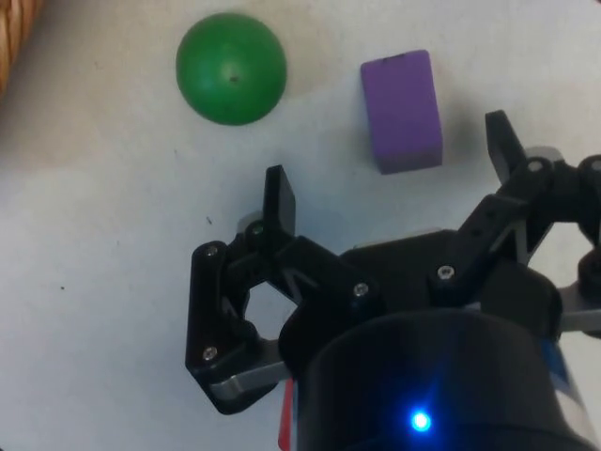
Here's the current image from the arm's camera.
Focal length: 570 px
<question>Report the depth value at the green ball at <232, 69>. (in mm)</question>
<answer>It's 215 millimeters away.</answer>
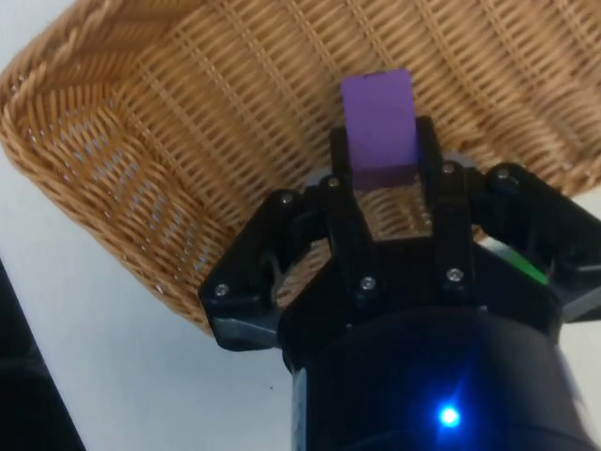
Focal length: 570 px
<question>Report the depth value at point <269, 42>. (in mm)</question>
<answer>It's 288 millimeters away.</answer>
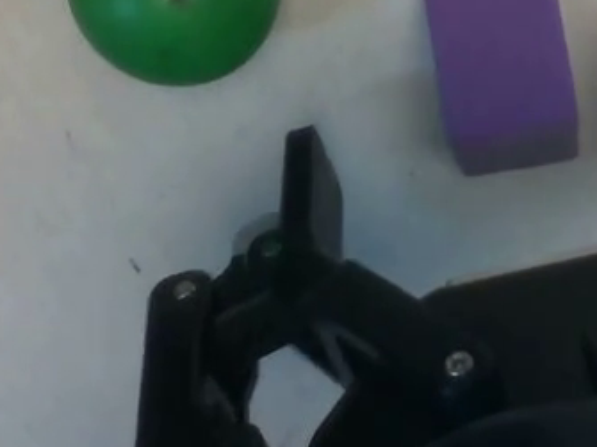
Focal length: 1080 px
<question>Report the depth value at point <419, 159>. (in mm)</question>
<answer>It's 277 millimeters away.</answer>
